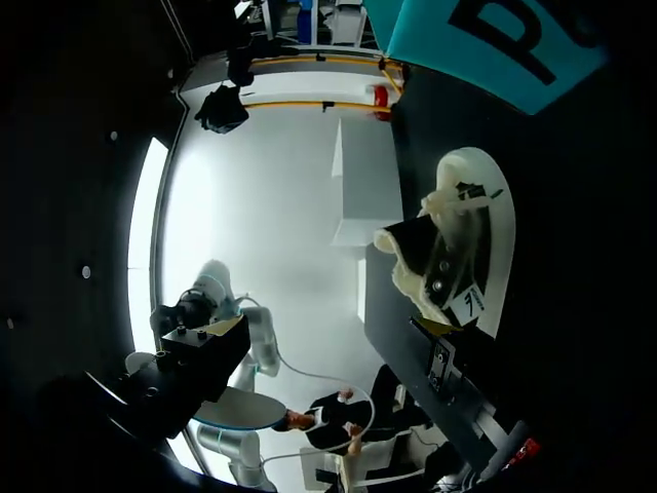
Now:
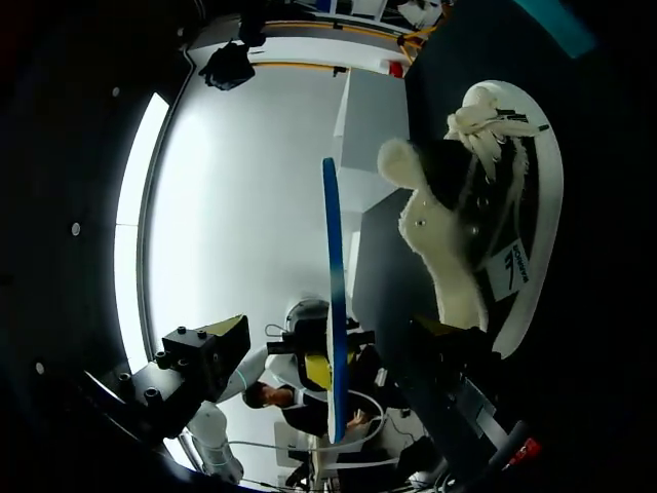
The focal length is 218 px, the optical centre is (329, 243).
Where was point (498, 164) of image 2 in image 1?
[456, 235]
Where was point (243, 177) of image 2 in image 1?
[248, 216]
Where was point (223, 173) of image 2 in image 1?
[228, 213]
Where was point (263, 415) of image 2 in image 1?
[288, 438]
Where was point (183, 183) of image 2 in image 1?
[190, 225]
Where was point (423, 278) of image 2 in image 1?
hidden
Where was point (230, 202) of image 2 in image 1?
[238, 242]
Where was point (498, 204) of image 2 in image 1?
[456, 264]
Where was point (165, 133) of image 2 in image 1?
[167, 176]
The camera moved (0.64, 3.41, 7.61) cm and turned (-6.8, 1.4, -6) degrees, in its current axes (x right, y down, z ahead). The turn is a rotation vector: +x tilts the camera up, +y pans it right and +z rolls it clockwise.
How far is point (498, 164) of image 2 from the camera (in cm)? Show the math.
Match in image 1: (456, 235)
Lens distortion: too large to triangulate
Depth by eye ≈ 10.2 cm
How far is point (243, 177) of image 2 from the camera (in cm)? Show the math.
Match in image 1: (248, 216)
Lens distortion: too large to triangulate
Depth by eye ≈ 159.0 cm
